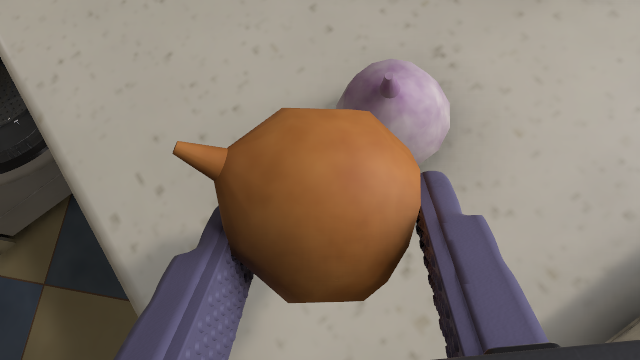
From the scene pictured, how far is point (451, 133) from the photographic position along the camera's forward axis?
0.900 feet

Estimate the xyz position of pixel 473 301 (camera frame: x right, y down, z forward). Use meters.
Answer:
(0.028, 0.022, 0.088)

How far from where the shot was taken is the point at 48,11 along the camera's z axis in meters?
0.35

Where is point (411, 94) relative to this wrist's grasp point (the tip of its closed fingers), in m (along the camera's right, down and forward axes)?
(0.039, -0.051, 0.074)

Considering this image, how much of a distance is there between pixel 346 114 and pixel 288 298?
0.05 meters

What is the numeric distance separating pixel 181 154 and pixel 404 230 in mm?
60

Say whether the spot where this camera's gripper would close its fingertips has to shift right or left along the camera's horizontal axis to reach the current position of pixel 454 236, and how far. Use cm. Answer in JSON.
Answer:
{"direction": "right", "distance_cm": 2.7}

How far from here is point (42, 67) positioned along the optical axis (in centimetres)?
33.7

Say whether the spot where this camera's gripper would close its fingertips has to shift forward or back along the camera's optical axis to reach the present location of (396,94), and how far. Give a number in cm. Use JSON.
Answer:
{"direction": "forward", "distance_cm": 7.0}

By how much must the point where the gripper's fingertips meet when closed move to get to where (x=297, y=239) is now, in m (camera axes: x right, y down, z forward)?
(-0.009, 0.004, -0.038)

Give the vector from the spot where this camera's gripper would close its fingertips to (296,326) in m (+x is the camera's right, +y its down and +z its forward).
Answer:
(-0.017, 0.069, 0.107)

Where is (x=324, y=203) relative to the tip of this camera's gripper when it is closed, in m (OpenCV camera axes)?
(-0.003, -0.005, -0.040)

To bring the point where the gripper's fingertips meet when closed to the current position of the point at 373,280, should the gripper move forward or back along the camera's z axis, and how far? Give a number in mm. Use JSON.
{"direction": "back", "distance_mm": 30}

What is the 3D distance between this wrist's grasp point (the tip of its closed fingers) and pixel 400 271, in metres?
0.12

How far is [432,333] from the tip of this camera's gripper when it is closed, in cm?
12.9

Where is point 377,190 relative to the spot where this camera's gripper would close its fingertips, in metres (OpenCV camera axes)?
(0.010, -0.008, -0.038)

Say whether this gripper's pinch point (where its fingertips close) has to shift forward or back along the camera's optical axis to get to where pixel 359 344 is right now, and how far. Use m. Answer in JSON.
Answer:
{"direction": "forward", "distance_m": 0.099}

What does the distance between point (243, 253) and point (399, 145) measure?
0.05 m

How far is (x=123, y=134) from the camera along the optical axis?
1.020ft

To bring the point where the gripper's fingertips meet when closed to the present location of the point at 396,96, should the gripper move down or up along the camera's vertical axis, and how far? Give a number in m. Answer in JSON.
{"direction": "up", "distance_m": 0.050}
